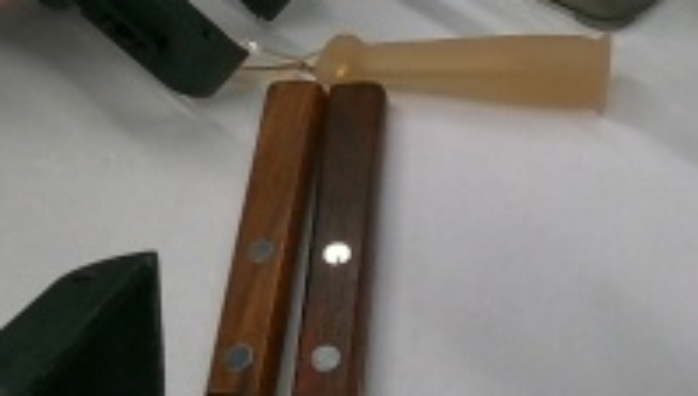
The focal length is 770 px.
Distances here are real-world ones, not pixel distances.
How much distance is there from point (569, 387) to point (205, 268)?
8.7 cm

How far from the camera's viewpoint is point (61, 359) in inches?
2.79

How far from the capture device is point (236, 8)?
25.9 cm

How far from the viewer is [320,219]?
0.18 m

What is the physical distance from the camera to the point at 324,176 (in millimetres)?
185

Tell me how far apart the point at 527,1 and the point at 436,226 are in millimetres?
97

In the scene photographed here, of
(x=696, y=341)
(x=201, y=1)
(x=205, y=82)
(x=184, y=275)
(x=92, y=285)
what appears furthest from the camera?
(x=201, y=1)

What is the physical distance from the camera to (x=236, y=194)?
19.8 cm

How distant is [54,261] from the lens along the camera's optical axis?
7.45 inches

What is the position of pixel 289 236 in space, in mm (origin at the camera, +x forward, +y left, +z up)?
(173, 13, -9)

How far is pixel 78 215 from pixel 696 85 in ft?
0.55

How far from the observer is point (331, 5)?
25.4 cm

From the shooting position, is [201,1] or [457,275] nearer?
[457,275]

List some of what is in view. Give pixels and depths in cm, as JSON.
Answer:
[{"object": "fork", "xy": [338, 254], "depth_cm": 16.8}, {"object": "knife", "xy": [257, 254], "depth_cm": 17.1}]

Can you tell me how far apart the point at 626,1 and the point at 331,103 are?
9.4 centimetres

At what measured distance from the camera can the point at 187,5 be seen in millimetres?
196

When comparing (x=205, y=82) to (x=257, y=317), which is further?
(x=205, y=82)

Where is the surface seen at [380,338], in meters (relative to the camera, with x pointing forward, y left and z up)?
(0.163, -0.007, -0.030)
